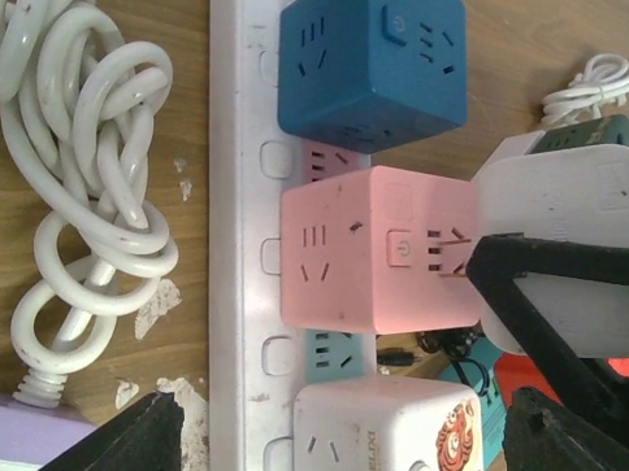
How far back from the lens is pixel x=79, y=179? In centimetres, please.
Roughly 18 centimetres.
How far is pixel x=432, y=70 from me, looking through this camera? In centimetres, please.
Approximately 20 centimetres.
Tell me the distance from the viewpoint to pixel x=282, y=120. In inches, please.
Maybe 9 inches.
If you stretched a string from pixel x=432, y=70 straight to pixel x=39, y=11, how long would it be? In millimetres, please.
I get 138 millimetres.
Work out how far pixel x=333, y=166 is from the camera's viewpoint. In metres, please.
It's 0.24 metres away.
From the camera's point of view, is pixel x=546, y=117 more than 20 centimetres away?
Yep
